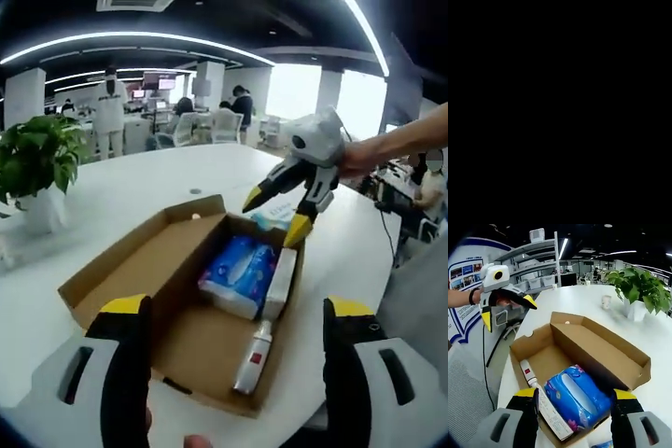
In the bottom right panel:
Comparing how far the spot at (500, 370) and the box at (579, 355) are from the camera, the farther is the spot at (500, 370).
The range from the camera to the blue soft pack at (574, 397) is 15.4 cm.
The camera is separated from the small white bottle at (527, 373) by 25.0 cm.
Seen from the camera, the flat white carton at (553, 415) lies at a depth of 13.0 cm.
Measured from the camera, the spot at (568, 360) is 29.6 cm away.
